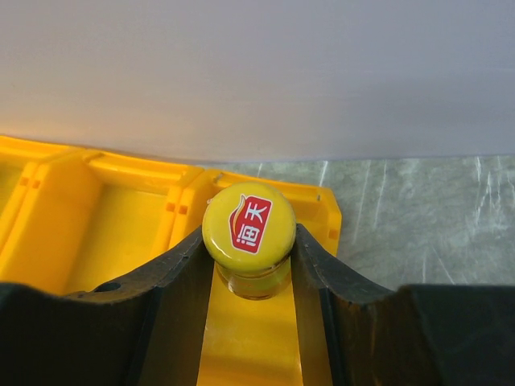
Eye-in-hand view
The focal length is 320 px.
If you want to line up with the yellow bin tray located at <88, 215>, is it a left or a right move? left
